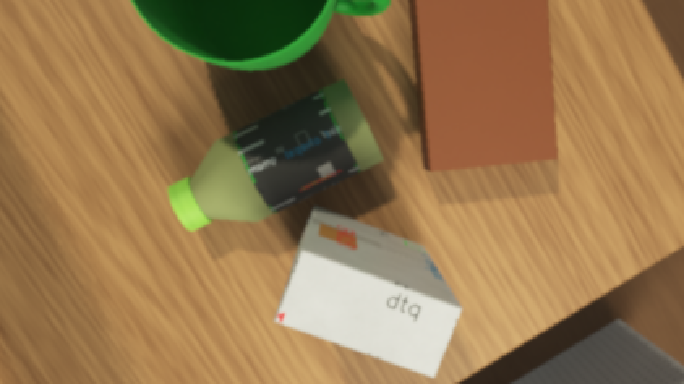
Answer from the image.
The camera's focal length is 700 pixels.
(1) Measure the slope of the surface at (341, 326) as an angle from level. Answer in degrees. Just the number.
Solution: 0
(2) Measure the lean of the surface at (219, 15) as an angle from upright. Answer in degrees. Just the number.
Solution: 90
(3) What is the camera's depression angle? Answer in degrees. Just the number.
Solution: 84
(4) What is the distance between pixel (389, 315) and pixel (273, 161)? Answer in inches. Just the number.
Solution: 5
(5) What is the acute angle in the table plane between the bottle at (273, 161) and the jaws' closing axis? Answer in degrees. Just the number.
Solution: 26
